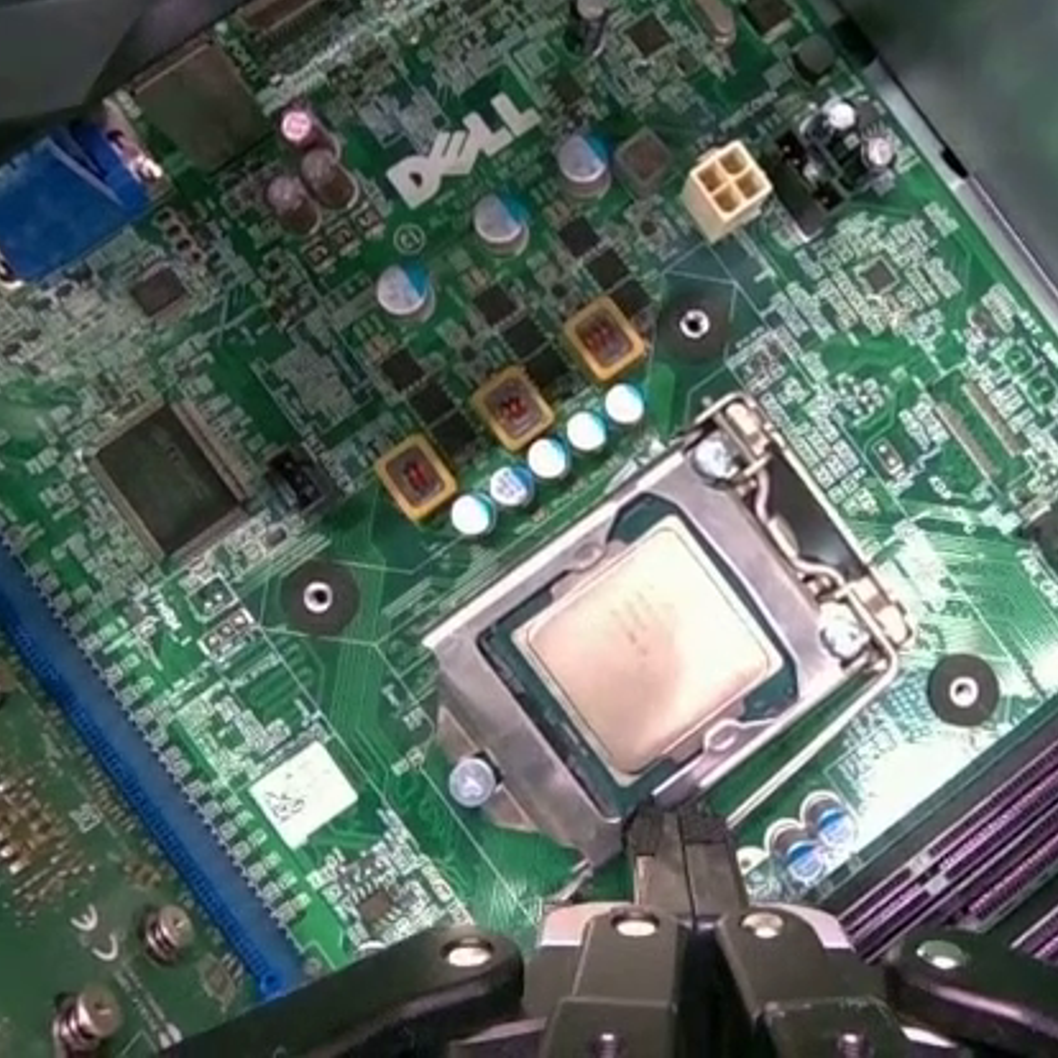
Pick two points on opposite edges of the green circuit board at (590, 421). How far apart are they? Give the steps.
True size ~ 16.0 cm
Opposite edges: (155, 743), (937, 166)
Apparent size = sqrt((937 - 155)**2 + (743 - 166)**2) = 972 px
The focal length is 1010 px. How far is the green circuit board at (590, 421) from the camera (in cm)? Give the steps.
Distance from the camera = focal length * true size / apparent size = 1010 * 16.0 / 972 = 16.6 cm
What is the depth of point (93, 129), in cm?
16.0
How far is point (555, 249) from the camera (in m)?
0.168
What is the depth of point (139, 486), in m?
0.159
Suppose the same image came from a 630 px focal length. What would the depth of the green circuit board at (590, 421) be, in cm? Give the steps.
Distance from the camera = focal length * true size / apparent size = 630 * 16.0 / 972 = 10.4 cm
